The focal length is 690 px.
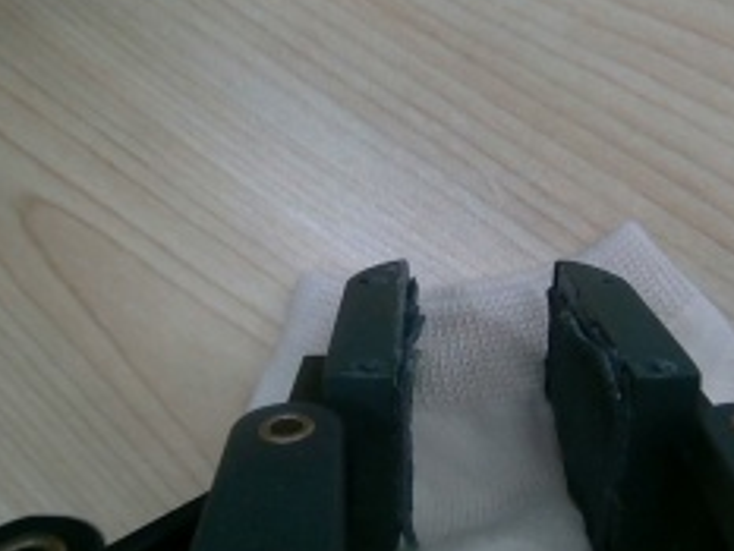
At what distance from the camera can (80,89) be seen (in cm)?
14.4

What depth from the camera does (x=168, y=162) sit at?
5.33 inches

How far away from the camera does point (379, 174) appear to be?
130 millimetres

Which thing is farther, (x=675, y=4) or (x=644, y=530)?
(x=675, y=4)

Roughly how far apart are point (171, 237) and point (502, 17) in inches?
3.21

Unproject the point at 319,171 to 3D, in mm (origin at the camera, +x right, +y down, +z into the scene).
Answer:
(-9, -20, 132)

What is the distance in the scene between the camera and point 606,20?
14.1cm

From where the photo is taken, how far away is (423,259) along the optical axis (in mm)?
123

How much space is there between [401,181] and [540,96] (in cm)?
3.4

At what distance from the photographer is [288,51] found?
14.4cm

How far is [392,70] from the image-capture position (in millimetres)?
140

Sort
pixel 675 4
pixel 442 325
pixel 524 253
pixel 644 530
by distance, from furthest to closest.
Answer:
pixel 675 4 → pixel 524 253 → pixel 442 325 → pixel 644 530

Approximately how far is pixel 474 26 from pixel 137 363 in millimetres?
94

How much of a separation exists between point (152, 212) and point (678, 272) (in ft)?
0.32

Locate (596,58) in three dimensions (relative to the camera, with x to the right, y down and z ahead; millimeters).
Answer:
(47, -45, 137)

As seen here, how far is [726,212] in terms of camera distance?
4.78 inches

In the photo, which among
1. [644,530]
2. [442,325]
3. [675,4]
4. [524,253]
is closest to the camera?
[644,530]

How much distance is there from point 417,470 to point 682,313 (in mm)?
55

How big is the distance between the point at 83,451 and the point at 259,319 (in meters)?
0.04

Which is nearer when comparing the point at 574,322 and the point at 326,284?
the point at 574,322

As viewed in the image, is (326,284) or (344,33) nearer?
(326,284)

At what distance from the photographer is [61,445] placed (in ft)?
0.38

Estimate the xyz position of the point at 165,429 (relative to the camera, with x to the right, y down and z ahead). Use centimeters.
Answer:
(-3.3, 2.5, 11.4)
